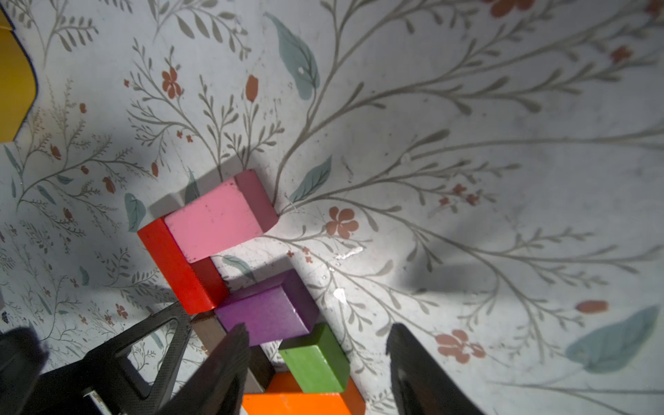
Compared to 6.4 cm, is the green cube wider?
nope
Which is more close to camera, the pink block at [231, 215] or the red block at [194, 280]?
the pink block
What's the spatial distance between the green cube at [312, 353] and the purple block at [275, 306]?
about 3.1 cm
